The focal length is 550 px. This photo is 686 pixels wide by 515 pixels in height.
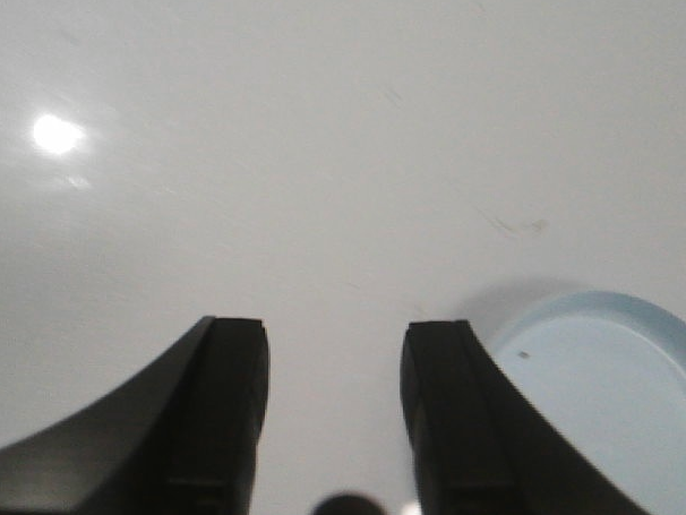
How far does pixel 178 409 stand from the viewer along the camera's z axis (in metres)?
0.086

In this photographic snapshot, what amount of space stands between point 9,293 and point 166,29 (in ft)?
0.492

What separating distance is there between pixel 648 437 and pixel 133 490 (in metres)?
0.316

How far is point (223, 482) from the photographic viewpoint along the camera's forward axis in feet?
0.249

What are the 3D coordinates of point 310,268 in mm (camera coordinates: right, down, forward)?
(-16, 6, 282)

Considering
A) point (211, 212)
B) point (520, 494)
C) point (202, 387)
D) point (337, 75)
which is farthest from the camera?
point (337, 75)

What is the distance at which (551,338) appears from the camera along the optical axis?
0.307 metres

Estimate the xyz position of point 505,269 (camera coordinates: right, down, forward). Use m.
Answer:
(0.090, 0.007, 0.310)

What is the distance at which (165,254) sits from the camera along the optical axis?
0.872ft

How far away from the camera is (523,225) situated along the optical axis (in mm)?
319

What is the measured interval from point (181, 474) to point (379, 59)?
281mm

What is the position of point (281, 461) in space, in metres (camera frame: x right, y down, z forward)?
(-0.028, 0.094, 0.262)

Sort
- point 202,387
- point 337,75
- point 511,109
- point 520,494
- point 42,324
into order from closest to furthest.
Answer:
point 520,494, point 202,387, point 42,324, point 337,75, point 511,109

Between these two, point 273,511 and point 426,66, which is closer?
point 273,511

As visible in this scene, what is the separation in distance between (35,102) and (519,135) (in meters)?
0.260

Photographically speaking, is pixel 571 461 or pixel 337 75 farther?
pixel 337 75

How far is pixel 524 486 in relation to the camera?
71 mm

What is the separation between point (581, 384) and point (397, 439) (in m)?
0.109

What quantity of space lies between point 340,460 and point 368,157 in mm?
155

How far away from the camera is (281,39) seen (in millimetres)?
302

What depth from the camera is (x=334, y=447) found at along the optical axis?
269 millimetres

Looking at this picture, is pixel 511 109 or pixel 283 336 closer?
pixel 283 336

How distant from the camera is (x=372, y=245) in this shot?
293mm
